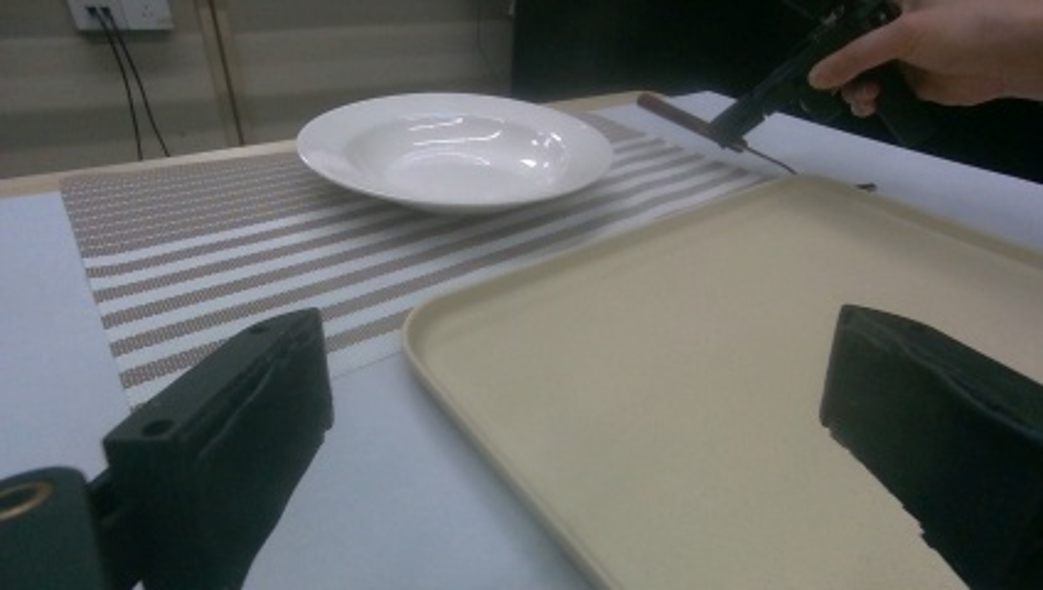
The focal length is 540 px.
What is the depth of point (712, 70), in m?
1.18
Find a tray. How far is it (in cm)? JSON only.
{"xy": [621, 365], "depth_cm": 23.6}
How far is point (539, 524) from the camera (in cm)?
17.5
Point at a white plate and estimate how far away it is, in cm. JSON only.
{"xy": [439, 153], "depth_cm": 41.6}
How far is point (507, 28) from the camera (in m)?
1.75
